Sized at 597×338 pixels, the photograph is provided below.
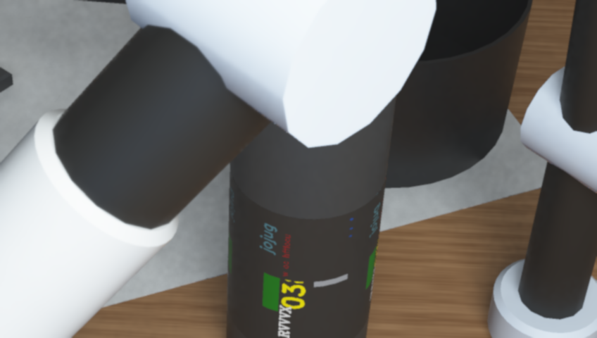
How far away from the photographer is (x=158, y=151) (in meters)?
0.370

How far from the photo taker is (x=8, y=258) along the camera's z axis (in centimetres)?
38.8

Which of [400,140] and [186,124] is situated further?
[400,140]

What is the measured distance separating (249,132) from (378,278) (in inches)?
23.20

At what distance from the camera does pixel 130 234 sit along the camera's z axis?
0.385m

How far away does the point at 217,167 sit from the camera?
0.383 meters

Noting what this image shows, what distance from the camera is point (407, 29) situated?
0.365 m

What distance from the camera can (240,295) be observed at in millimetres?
842

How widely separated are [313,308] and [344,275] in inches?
1.10

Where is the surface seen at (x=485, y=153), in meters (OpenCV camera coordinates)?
(0.135, -0.011, 1.042)

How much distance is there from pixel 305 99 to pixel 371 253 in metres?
0.483

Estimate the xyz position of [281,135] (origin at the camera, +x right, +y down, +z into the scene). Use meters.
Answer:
(-0.009, -0.017, 0.736)

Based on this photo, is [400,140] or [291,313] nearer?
[291,313]

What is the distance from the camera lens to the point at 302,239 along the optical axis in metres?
0.783

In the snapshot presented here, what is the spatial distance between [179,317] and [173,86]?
57.2 cm

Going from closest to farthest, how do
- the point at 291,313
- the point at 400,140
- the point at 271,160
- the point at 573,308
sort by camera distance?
the point at 271,160
the point at 291,313
the point at 573,308
the point at 400,140

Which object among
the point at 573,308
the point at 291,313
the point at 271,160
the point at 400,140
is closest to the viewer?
the point at 271,160

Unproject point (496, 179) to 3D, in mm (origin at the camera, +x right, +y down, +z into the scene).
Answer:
(142, 7, 1029)

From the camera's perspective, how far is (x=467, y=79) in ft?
3.155

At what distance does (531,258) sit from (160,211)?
51.9 centimetres

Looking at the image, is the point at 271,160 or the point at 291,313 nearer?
the point at 271,160

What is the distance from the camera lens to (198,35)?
1.161ft

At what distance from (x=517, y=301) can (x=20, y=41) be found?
45.4 centimetres
